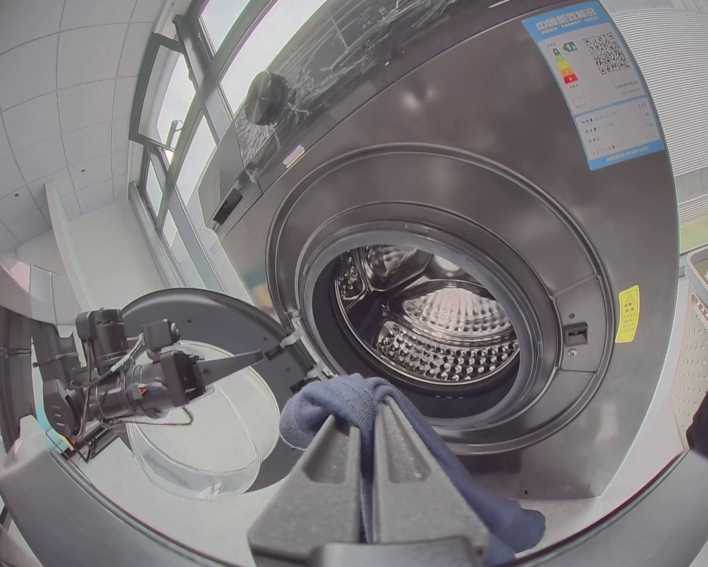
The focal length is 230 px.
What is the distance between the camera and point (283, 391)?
0.38 meters

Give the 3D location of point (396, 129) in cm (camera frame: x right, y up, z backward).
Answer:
(3.3, 11.9, -15.5)

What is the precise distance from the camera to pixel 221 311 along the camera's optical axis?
1.107ft

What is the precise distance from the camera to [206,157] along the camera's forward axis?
158.3 centimetres

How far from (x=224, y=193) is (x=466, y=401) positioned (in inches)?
19.15

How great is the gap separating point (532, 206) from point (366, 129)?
0.14m

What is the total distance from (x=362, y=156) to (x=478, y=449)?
1.404 feet

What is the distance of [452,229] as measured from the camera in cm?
17.9

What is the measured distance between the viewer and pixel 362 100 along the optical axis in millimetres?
154

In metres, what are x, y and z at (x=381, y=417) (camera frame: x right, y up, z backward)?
(0.009, -0.047, -0.074)

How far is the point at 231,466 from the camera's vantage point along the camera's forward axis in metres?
0.35

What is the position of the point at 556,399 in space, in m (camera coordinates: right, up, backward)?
(0.221, -0.132, -0.187)

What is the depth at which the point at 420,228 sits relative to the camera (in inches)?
7.43

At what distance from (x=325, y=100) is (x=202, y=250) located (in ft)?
8.79

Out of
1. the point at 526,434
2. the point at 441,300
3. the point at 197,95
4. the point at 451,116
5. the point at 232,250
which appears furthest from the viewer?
the point at 197,95

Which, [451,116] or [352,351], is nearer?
[451,116]

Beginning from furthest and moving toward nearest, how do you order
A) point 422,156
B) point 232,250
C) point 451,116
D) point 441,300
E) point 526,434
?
point 441,300, point 232,250, point 526,434, point 422,156, point 451,116

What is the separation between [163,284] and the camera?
3.03m

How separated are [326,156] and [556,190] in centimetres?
19.3

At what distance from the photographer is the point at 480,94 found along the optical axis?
0.11m

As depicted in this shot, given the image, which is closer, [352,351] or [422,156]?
[422,156]

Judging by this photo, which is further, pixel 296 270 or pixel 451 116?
pixel 296 270

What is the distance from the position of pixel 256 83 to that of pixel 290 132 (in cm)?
7.6
